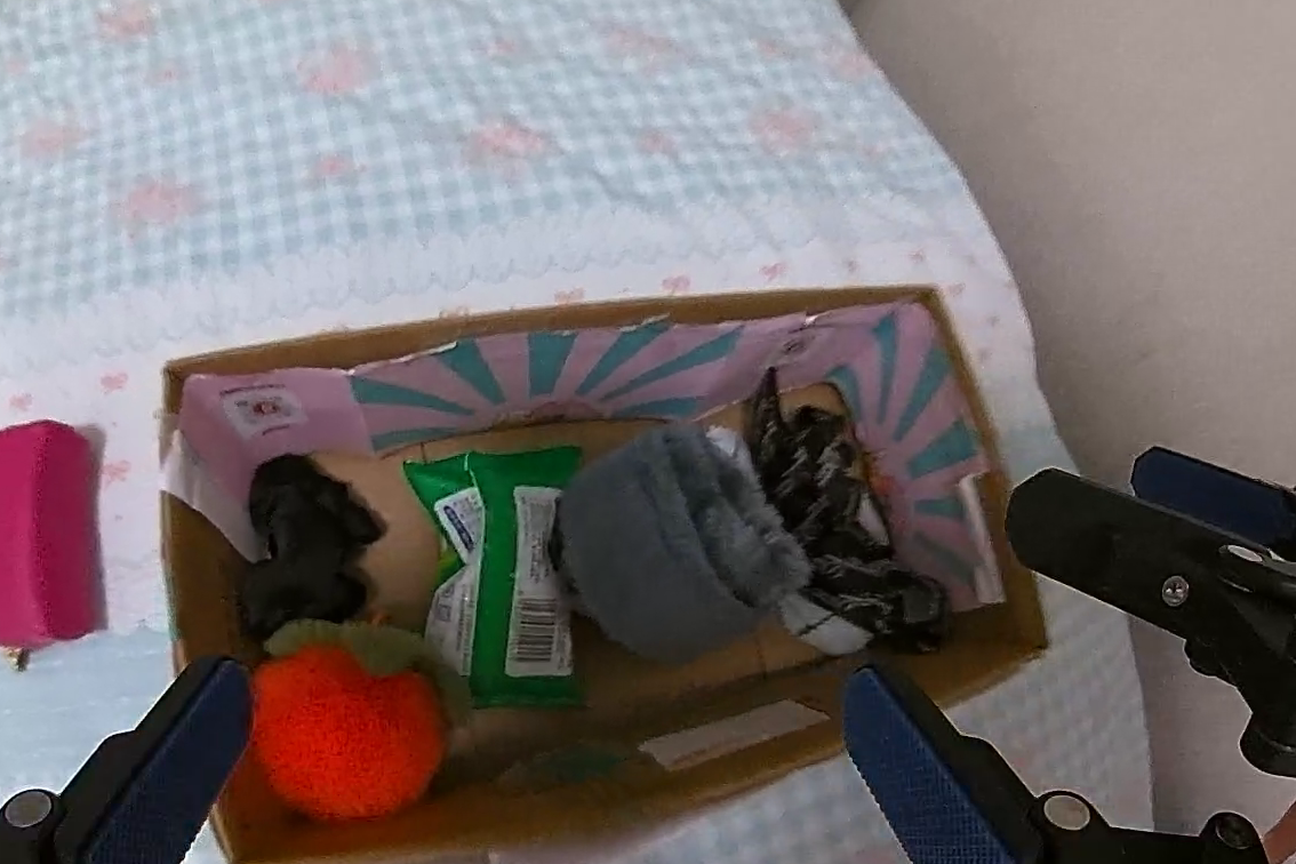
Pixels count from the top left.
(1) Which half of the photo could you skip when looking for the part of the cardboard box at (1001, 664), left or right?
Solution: left
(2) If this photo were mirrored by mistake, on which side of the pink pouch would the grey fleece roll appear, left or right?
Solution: left
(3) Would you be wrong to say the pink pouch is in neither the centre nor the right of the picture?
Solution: no
